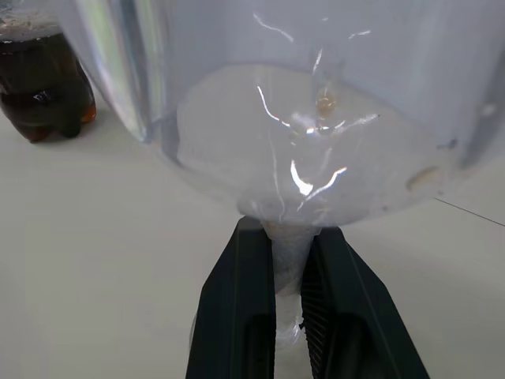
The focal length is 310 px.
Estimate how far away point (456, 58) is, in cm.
9.5
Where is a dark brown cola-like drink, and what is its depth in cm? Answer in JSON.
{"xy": [46, 92], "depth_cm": 21.3}
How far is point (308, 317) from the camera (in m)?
0.072
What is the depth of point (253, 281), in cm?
6.2
